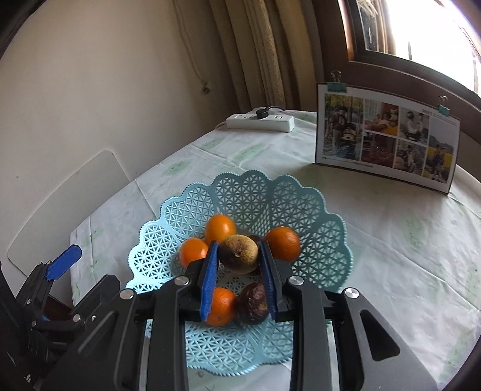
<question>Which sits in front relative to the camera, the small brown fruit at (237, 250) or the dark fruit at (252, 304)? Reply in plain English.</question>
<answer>Going with the small brown fruit.</answer>
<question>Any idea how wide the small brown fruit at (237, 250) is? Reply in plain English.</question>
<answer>Approximately 2.4cm.</answer>
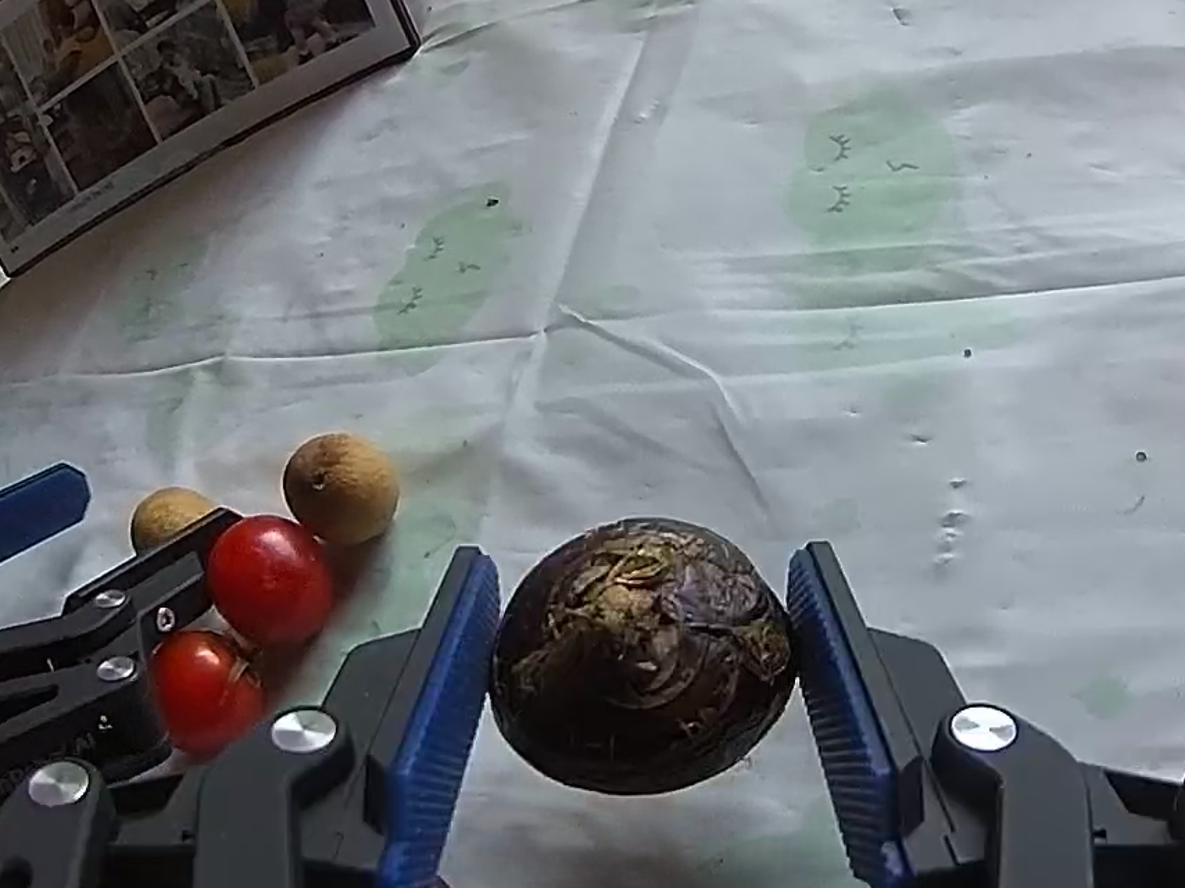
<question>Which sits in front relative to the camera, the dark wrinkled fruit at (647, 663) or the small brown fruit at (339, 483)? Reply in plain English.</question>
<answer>Going with the dark wrinkled fruit.</answer>
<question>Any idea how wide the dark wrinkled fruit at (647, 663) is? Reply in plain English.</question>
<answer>Approximately 3.9cm.</answer>
